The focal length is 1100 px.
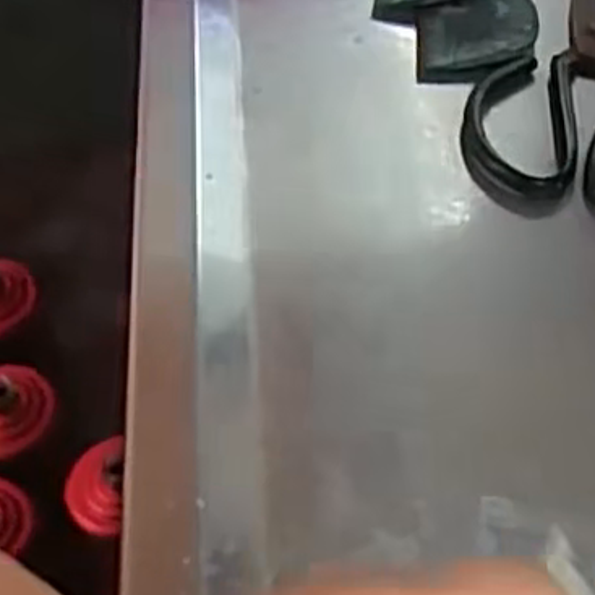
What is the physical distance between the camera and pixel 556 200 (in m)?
0.45

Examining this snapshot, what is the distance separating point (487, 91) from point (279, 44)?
0.335 ft

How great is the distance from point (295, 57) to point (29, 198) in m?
0.80

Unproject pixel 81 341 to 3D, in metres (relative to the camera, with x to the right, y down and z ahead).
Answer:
(-0.196, 0.038, 1.040)

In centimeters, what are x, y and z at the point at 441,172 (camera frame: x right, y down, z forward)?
(6.2, -5.3, 46.4)

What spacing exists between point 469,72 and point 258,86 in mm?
98

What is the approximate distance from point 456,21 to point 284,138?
0.11 meters

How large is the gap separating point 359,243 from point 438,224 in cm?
3.4

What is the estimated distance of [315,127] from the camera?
0.48 metres

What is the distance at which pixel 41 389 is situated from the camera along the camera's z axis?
86.4 centimetres

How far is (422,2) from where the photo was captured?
52.4 centimetres

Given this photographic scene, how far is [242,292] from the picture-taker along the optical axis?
18.36 inches

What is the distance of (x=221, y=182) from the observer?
45.4 centimetres

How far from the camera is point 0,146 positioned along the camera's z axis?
53.75 inches

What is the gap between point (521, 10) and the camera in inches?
20.68

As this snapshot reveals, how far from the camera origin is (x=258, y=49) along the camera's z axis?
511mm

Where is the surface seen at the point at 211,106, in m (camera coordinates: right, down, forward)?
(-0.036, -0.081, 0.463)

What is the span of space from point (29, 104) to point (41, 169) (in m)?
0.35
